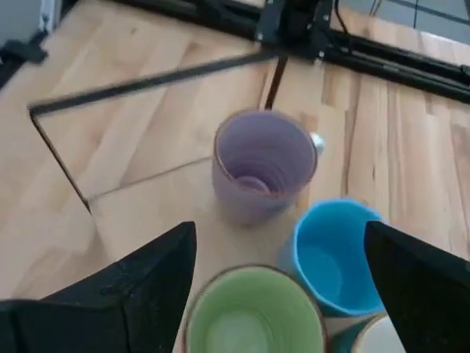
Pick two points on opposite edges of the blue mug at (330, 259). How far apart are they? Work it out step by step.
Real size ~ 8.8 cm
Edges: (329, 200), (332, 316)
Size in the image = sqrt((332 - 329)**2 + (316 - 200)**2) = 116 px
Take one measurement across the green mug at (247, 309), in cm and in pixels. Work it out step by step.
Real size ~ 8.2 cm
Edges: (190, 309), (317, 309)
Size in the image = 317 - 190 = 127 px
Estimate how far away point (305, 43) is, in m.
0.54
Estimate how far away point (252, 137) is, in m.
0.30
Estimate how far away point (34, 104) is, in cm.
41.4
